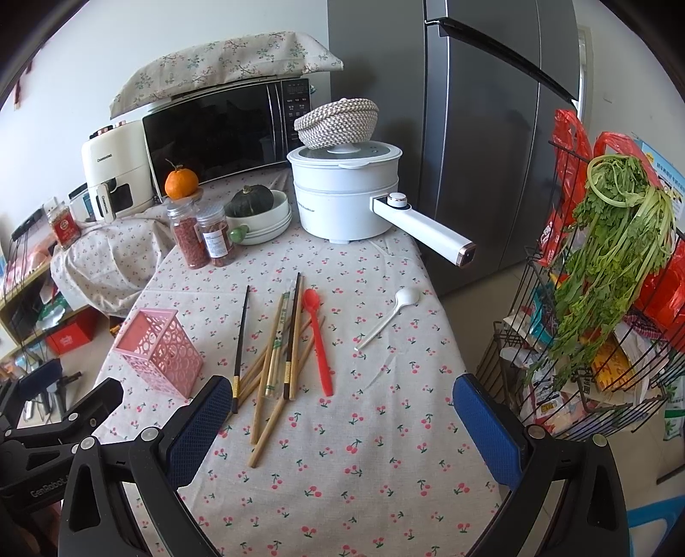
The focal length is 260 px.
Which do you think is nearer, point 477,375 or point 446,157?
point 446,157

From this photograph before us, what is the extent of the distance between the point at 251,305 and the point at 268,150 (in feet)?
1.482

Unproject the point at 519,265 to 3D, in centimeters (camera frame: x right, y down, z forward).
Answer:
(77.2, -15.8, 97.4)

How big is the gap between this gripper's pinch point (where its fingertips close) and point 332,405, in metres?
0.182

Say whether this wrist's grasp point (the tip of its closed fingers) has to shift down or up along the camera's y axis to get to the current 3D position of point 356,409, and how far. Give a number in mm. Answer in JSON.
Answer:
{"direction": "down", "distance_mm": 87}

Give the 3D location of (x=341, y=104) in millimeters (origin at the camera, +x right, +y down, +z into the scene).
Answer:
(-6, -356, 380)

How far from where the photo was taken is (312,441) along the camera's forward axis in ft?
0.842

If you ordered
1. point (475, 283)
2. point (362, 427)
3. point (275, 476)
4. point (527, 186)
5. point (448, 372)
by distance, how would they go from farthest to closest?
point (475, 283), point (527, 186), point (448, 372), point (362, 427), point (275, 476)

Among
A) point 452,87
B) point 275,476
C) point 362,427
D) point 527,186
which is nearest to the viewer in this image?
point 275,476

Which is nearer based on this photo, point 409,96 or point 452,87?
point 452,87

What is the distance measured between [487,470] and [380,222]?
0.460 metres

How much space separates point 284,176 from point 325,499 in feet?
2.519

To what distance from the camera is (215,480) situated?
0.214 m

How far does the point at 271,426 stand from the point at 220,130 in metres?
0.660

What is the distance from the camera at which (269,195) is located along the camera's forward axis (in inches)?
21.09

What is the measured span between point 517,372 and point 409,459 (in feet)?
0.919

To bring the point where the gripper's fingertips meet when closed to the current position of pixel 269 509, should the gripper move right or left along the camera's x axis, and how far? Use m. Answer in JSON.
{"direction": "left", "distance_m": 0.076}

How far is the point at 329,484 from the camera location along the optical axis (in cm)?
21.8

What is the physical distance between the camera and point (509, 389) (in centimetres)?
38.5

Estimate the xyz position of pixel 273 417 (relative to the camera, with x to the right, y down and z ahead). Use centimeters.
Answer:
(-8.1, 13.2, 27.1)

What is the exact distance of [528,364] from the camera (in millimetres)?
315

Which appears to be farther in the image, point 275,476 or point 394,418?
point 394,418

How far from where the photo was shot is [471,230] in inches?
26.15

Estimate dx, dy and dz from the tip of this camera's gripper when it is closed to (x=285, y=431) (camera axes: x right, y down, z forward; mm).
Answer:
(-67, 108, 136)

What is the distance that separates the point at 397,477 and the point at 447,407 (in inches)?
4.00

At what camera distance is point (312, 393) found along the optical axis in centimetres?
30.1

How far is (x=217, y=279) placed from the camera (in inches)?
18.37
